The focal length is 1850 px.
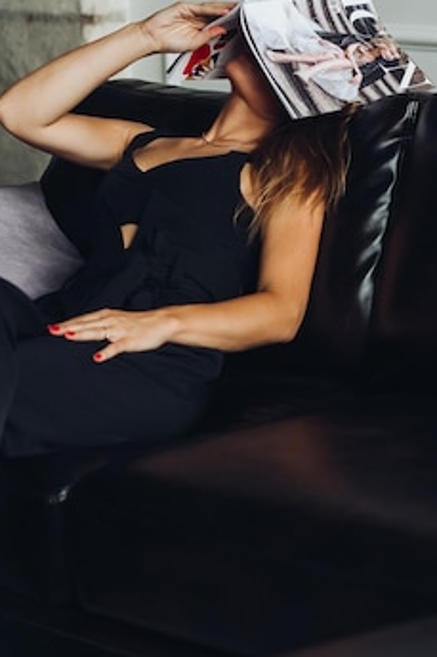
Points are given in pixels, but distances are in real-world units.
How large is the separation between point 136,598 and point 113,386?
37 cm

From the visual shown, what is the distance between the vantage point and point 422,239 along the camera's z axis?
105 inches

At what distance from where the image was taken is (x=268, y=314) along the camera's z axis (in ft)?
8.72

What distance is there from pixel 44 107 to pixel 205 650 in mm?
1051

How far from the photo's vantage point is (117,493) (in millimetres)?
2295

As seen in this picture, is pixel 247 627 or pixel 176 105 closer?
pixel 247 627

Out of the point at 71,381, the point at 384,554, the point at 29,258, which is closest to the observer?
the point at 384,554

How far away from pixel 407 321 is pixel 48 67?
747 mm

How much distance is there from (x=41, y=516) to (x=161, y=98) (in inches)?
38.5

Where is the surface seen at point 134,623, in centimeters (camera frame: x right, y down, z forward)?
(-10, 37, 230)

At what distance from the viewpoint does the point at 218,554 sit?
2189 mm

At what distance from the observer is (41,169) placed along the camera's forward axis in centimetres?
468

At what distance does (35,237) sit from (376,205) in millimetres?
603

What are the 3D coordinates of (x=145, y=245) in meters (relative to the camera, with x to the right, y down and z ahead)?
(-0.11, -0.13, 2.80)

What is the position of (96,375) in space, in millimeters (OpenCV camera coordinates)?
(-168, 64, 2538)

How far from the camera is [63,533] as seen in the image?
235cm

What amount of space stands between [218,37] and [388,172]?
368mm

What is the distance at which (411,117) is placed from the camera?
2772mm

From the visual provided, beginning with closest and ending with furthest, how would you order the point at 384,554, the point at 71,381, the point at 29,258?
the point at 384,554, the point at 71,381, the point at 29,258

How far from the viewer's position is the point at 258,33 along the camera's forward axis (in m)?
2.69

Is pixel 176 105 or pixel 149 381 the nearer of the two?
pixel 149 381

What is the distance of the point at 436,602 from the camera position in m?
2.02

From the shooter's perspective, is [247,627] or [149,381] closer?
[247,627]
